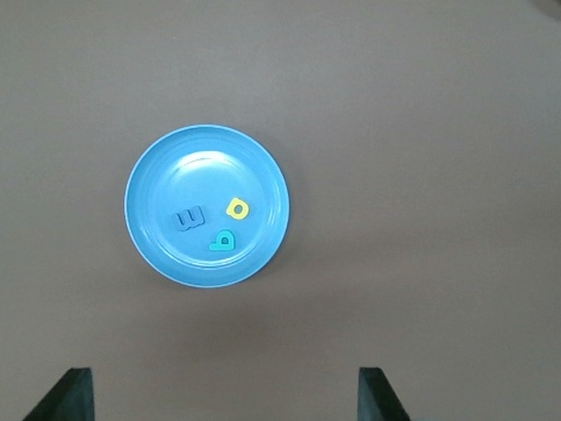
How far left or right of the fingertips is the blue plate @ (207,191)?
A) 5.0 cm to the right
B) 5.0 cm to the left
B) 5.0 cm to the left
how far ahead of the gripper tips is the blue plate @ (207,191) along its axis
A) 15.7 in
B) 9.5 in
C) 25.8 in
A) 15.7 in
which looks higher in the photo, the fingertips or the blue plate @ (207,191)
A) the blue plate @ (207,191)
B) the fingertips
A) the blue plate @ (207,191)
